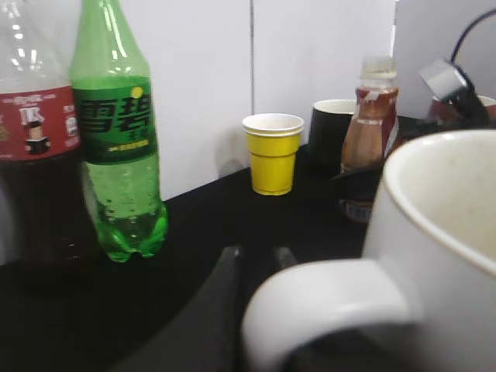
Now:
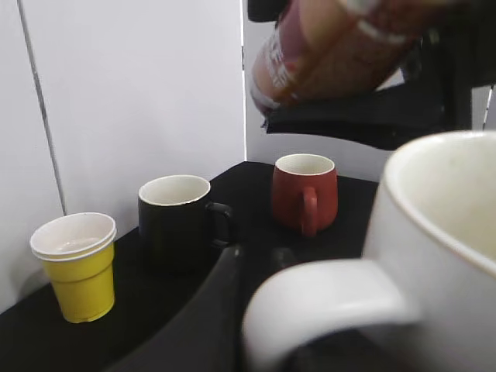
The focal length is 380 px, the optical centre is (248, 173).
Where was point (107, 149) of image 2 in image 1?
[284, 73]
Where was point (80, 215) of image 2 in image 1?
[269, 114]
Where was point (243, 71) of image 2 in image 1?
[394, 28]
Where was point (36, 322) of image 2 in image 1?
[233, 190]
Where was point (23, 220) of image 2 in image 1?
[227, 114]
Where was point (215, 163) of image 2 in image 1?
hidden
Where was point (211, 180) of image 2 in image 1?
hidden
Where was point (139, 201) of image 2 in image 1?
[314, 110]
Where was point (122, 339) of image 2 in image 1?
[302, 207]
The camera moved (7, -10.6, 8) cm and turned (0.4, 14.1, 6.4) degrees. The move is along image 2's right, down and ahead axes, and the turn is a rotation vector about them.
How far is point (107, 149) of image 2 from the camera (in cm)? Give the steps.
Same point in image 1: (284, 73)
Lens distortion: small
Corrected for the turn = (284, 73) rotated by (-0.4, -14.1, -6.4) degrees = (179, 77)
Disparity in x = 179 - 107 = 72 px
Pixels from centre = 179 - 248 = -69 px
Depth = (focal length * move right - pixels from centre * move ahead) / disparity = (380 * 7 - (-69) * 8) / 72 = (2660 - (-552)) / 72 = 3212 / 72 = 44.6 cm
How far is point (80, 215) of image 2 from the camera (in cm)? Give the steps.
Same point in image 1: (269, 114)
Lens distortion: small
Corrected for the turn = (269, 114) rotated by (-0.4, -14.1, -6.4) degrees = (168, 119)
Disparity in y = 119 - 215 = -96 px
Pixels from centre = 119 - 173 = -54 px
Depth = (focal length * move down - pixels from centre * move ahead) / disparity = (380 * (-10.6) - (-54) * 8) / (-96) = (-4028 - (-432)) / (-96) = -3596 / (-96) = 37.5 cm
